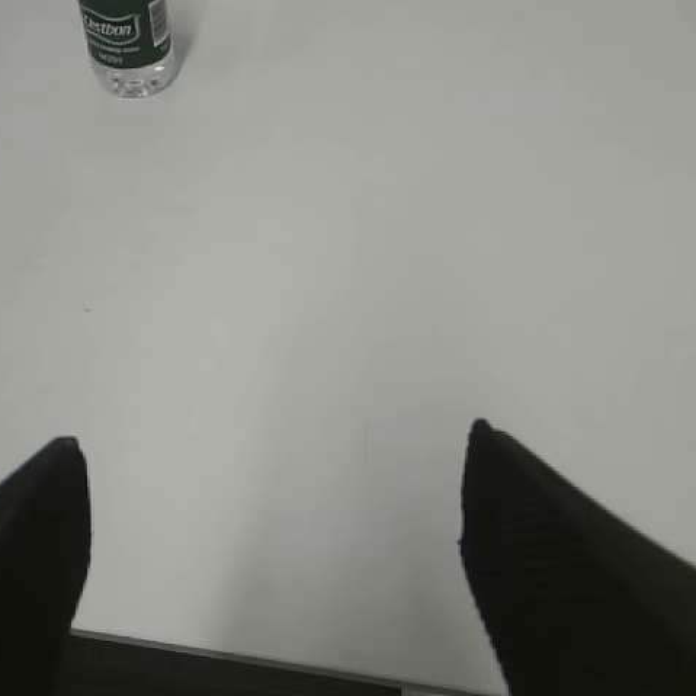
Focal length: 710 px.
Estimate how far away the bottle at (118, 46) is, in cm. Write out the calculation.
True size ~ 5.2 cm
Endpoints: (89, 52), (171, 37)
Apparent size = sqrt((171 - 89)**2 + (52 - 37)**2) = 83 px
Distance = focal length * true size / apparent size = 710 * 5.2 / 83 = 44.5 cm
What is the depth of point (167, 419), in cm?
36.7
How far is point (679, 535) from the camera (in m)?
0.341
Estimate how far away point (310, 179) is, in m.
0.473
